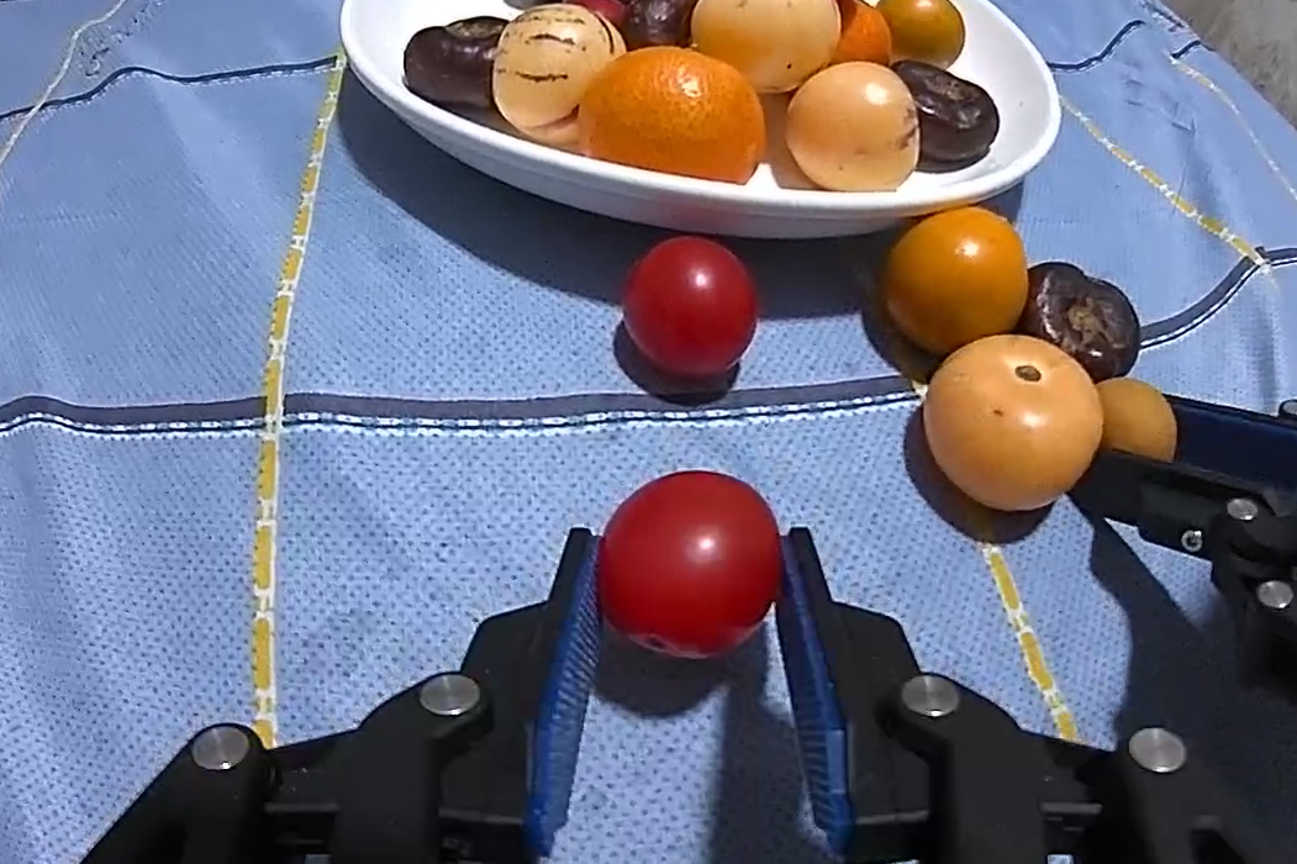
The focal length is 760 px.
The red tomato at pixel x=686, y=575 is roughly 28 mm across.
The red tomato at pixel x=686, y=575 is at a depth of 107 mm.
